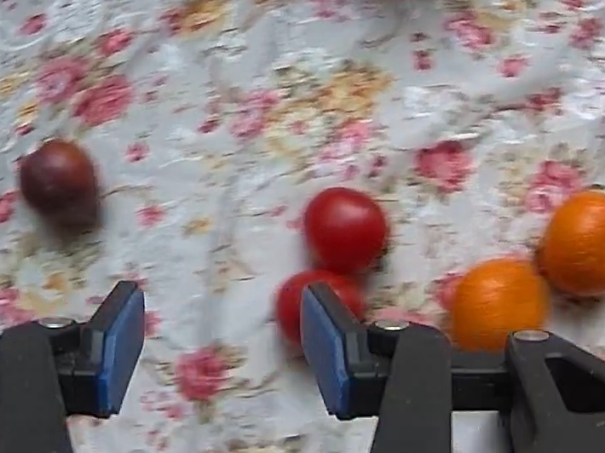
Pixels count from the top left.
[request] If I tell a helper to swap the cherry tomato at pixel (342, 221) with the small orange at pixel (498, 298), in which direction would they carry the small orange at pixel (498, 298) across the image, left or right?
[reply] left
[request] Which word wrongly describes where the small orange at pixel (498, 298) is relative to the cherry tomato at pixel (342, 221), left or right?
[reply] left
